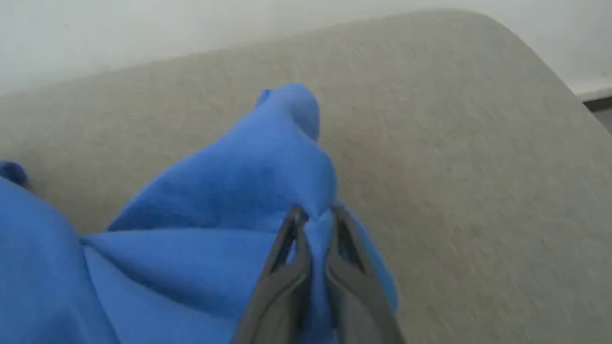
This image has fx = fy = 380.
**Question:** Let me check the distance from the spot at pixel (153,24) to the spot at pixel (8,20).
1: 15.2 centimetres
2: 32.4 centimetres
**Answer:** 1

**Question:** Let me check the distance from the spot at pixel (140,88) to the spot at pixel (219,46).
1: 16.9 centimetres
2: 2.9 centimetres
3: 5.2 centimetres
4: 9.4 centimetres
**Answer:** 1

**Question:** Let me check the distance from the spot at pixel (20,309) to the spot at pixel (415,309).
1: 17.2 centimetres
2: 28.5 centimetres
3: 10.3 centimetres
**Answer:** 1

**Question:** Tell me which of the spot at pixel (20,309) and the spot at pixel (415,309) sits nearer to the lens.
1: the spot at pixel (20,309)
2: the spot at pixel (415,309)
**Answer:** 1

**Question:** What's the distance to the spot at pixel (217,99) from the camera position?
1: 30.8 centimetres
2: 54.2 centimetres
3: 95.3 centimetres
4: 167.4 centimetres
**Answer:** 1

